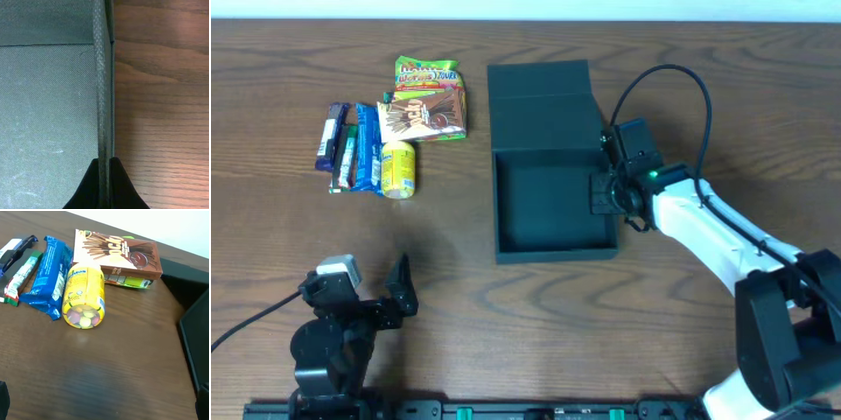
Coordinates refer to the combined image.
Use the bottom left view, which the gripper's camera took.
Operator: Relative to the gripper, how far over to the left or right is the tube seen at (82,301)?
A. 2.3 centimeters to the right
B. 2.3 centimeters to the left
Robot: B
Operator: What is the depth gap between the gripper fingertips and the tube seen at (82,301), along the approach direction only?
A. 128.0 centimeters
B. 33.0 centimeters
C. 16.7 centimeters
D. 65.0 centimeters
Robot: C
